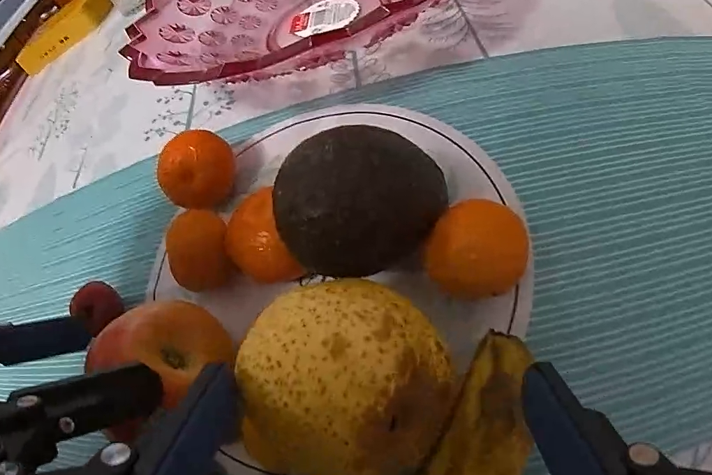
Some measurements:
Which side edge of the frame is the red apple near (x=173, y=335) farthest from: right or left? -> right
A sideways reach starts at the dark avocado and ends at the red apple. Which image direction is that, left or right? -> left
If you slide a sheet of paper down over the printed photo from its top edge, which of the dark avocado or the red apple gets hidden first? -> the dark avocado
